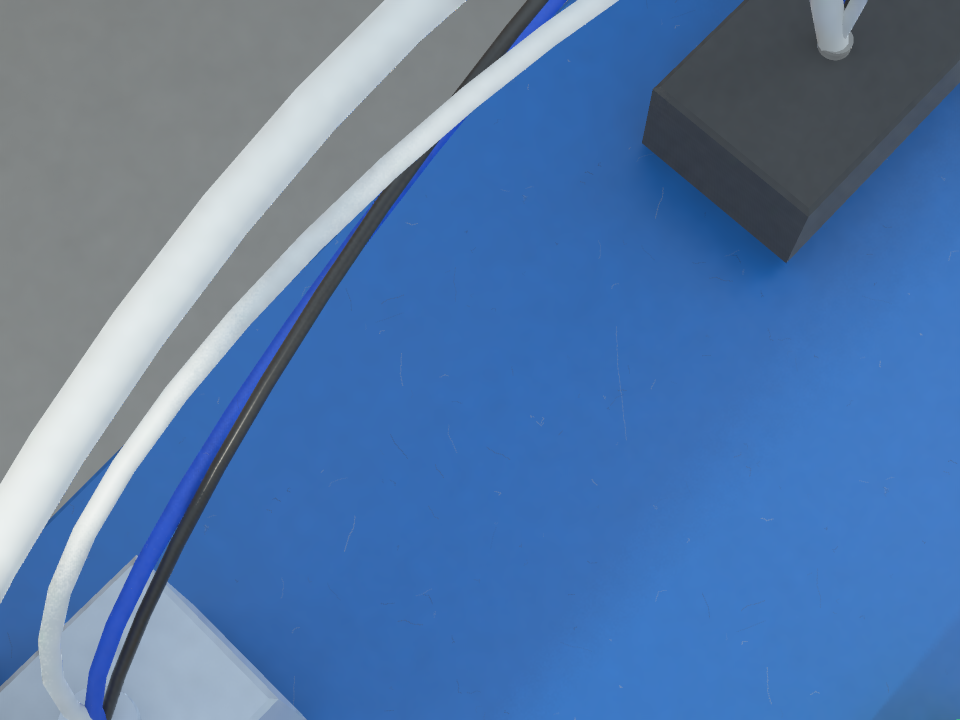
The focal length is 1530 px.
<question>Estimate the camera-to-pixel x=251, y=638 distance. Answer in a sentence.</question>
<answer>The z-distance from the camera to pixel x=251, y=638 is 581 mm.</answer>
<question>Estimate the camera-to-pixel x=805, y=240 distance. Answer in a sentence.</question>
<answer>The z-distance from the camera to pixel x=805, y=240 is 622 mm.</answer>
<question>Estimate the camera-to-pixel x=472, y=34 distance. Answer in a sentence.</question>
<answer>The z-distance from the camera to pixel x=472, y=34 is 1595 mm.</answer>
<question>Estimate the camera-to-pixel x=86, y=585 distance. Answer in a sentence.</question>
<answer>The z-distance from the camera to pixel x=86, y=585 is 588 mm.</answer>
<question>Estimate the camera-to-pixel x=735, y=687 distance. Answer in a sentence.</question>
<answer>The z-distance from the camera to pixel x=735, y=687 is 573 mm.</answer>
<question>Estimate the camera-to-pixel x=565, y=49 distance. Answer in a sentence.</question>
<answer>The z-distance from the camera to pixel x=565, y=49 is 659 mm.</answer>
